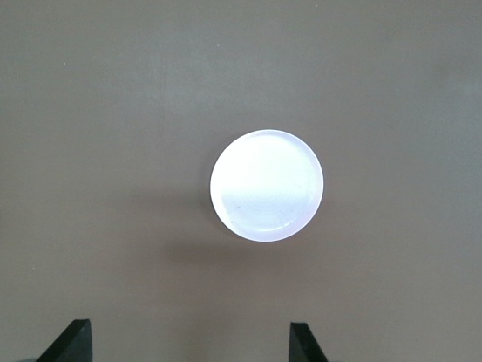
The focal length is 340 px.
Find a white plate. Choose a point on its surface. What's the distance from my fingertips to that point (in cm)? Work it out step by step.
Where the fingertips would meet: at (193, 330), depth ≈ 16.4 cm
White plate: at (267, 184), depth ≈ 56.6 cm
Ahead = object depth - fingertip depth = 56.6 - 16.4 = 40.2 cm
Right of the fingertips ≈ 9.7 cm
Down from the fingertips ≈ -9.8 cm
Straight-line distance = √(ahead² + right² + down²) = √(40.2² + 9.7² + (-9.8)²) = 42.5 cm
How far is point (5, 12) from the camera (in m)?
0.51
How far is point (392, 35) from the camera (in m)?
0.52
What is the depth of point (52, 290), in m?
0.60
